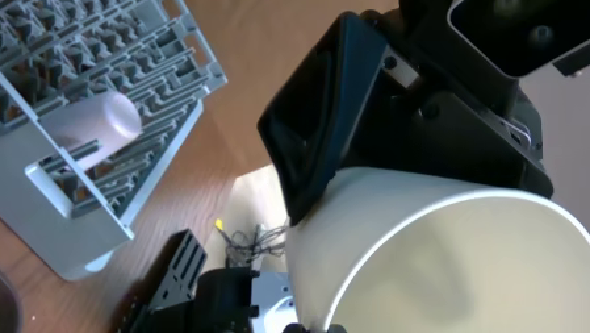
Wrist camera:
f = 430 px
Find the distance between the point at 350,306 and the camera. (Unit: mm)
~144 mm
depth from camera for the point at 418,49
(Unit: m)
~0.178 m
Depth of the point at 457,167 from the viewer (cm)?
~17.7 cm
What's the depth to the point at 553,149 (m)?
~3.591 m
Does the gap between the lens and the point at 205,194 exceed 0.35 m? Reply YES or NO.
YES
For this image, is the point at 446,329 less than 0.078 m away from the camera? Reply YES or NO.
NO
